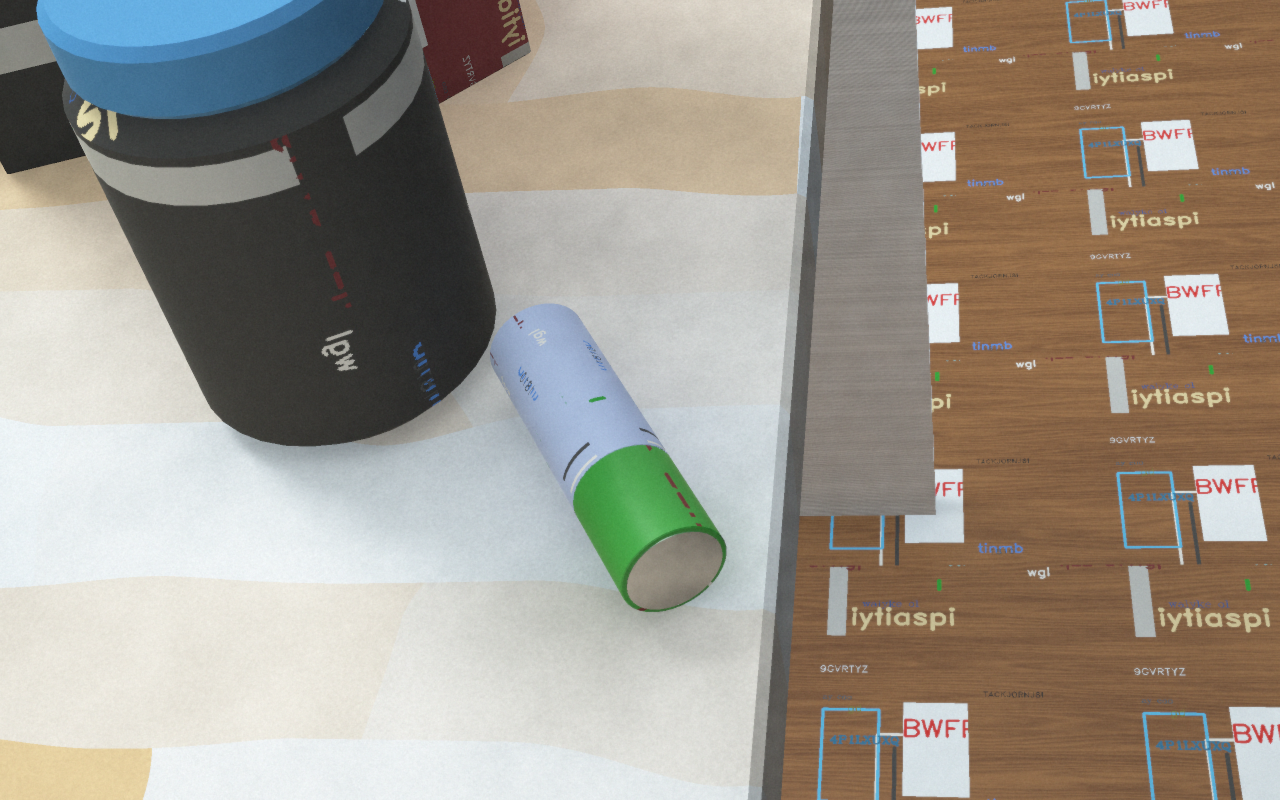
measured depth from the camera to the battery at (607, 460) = 303 mm
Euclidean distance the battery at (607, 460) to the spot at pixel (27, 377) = 155 mm
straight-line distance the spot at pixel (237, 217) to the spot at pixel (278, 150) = 16 mm
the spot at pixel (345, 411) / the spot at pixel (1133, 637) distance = 1142 mm
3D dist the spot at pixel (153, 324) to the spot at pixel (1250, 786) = 1084 mm
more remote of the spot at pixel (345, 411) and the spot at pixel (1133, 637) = The spot at pixel (1133, 637)
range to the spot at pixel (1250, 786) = 1247 mm
